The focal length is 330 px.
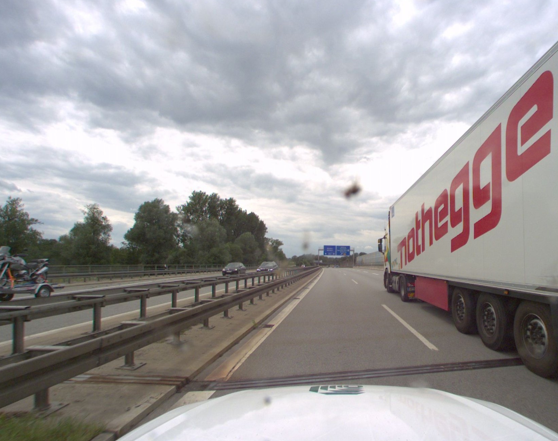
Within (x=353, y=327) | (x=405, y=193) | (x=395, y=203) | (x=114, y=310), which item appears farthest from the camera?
(x=395, y=203)

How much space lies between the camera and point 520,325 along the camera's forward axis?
4.13 metres

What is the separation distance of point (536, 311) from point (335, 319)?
5.43 m

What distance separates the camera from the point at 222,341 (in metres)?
6.20

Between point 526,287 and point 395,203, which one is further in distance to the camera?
point 395,203

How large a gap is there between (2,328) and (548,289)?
701cm

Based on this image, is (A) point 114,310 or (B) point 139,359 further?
(A) point 114,310

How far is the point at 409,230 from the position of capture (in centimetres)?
1049

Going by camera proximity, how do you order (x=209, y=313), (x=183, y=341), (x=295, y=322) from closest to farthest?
(x=183, y=341)
(x=209, y=313)
(x=295, y=322)

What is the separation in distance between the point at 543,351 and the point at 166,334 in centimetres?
510

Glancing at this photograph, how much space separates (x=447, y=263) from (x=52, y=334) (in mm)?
7917

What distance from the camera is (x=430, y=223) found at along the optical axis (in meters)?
8.20

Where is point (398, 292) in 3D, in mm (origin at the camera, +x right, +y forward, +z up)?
(5267, 13572, -3110)

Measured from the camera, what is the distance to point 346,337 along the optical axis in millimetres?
6504

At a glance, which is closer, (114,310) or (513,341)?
(513,341)

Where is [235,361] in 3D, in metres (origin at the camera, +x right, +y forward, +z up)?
(-0.69, 5.21, -2.23)

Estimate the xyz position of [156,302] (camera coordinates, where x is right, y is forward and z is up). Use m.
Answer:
(-4.04, 11.64, -2.78)

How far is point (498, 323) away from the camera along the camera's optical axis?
476 centimetres

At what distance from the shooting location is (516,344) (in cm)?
415

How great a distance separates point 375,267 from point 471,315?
6850 cm

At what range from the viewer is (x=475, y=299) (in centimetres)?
556

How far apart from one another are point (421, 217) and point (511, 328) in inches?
201

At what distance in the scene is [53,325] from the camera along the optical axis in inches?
298
